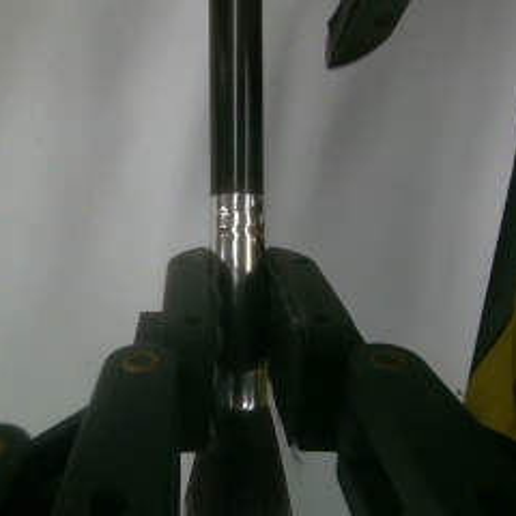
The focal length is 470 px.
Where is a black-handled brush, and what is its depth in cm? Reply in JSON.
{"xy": [235, 486], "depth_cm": 8.0}
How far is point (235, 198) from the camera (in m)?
0.084
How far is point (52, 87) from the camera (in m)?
0.182
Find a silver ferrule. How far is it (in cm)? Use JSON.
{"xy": [239, 248], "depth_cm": 8.6}
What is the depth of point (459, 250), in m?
0.183
